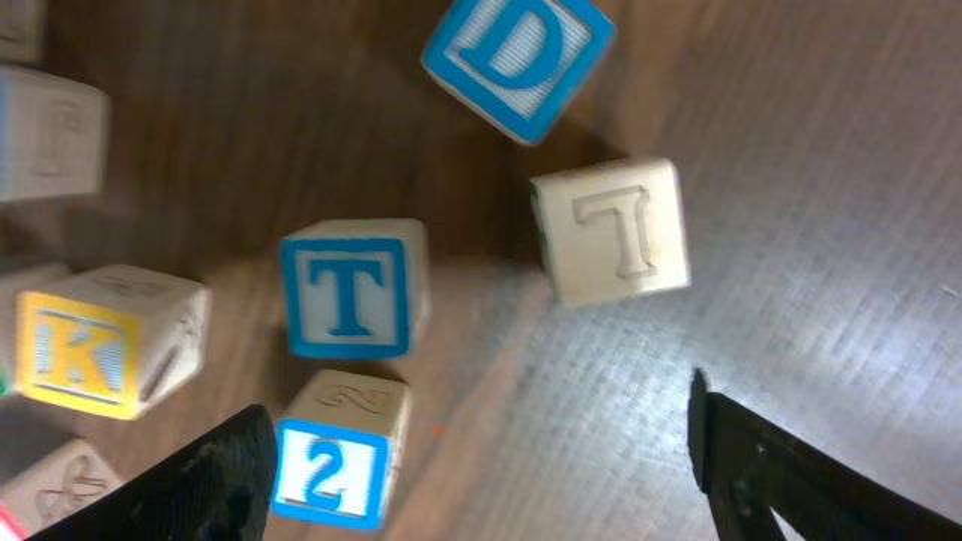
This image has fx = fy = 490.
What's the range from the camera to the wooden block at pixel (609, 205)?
10.8 cm
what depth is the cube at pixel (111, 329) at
12.0 cm
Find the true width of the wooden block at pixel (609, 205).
3.1 cm
